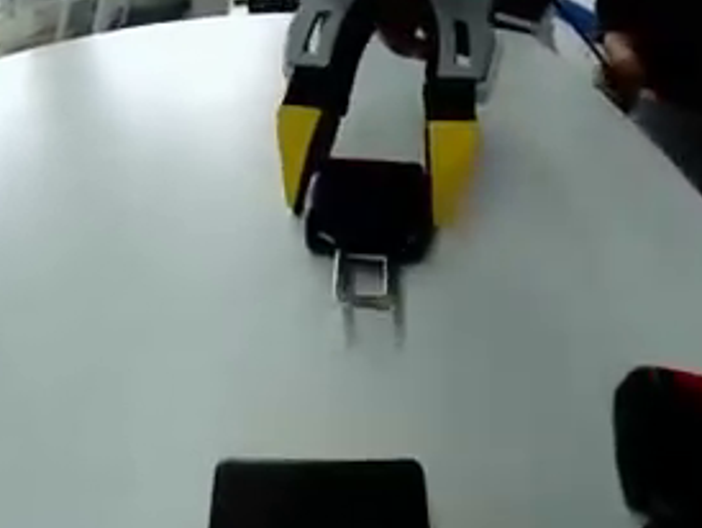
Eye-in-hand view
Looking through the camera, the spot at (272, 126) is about 12.3 in away.
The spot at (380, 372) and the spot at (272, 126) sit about 7.4 in from each other.
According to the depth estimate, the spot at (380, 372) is 6.9 in from the camera.
